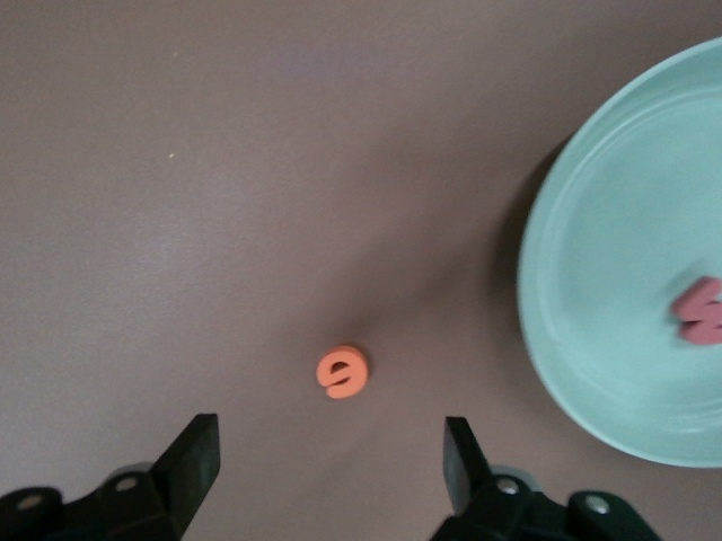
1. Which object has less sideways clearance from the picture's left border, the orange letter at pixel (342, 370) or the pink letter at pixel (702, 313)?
The orange letter.
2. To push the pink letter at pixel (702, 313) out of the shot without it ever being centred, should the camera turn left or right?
Left.
